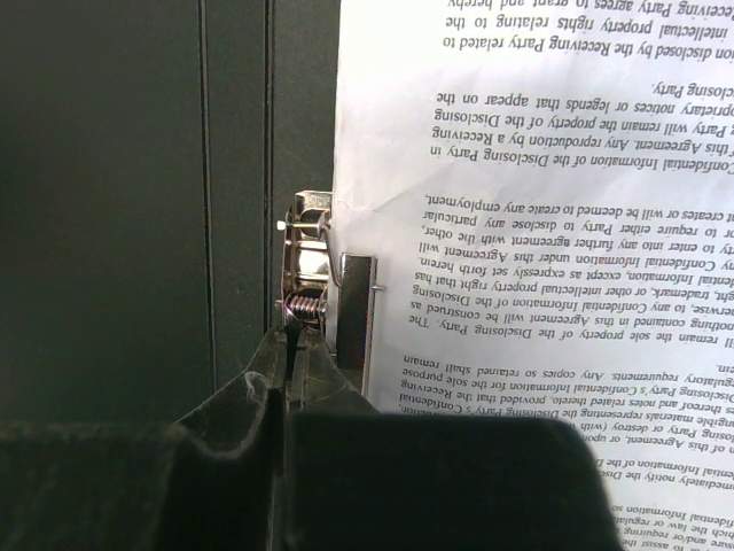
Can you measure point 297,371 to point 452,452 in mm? 75
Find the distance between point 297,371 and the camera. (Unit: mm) 105
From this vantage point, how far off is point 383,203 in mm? 163
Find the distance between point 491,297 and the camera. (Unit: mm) 170
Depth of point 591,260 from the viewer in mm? 167
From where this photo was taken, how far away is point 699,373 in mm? 177
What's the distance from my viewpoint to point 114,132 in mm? 240
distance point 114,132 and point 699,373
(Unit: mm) 269
